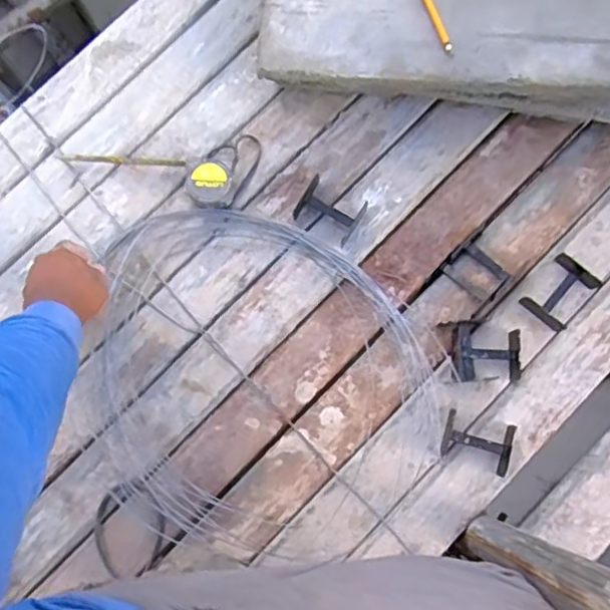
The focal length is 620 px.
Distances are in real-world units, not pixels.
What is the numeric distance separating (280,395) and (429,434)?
0.19m

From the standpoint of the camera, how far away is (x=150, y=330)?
79.6cm

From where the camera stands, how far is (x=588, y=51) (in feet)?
2.40

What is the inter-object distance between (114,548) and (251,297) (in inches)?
13.82

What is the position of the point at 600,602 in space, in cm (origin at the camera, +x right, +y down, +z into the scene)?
(19.5, 19.6, 40.6)

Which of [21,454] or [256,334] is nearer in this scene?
[21,454]

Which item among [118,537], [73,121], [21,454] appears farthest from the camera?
[73,121]

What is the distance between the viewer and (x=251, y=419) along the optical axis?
2.552ft

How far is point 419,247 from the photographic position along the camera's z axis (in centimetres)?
81.4

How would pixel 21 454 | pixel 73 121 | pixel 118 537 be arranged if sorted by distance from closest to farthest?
pixel 21 454 < pixel 118 537 < pixel 73 121

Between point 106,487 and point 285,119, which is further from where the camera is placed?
point 285,119

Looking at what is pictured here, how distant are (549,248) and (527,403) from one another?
206 mm

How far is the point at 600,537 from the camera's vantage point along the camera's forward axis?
74.7 cm

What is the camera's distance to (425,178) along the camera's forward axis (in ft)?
2.71

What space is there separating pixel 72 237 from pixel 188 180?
0.572ft

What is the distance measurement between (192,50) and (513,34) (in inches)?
16.77

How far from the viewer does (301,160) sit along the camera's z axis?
83.1 cm

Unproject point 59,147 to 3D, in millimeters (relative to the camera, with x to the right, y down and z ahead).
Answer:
(-332, -213, 834)

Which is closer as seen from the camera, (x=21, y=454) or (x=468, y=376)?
(x=21, y=454)

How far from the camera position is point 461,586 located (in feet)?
1.59

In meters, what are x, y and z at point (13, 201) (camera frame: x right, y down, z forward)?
(-0.392, -0.140, 0.828)

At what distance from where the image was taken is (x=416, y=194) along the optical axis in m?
0.82

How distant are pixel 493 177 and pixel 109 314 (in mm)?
537
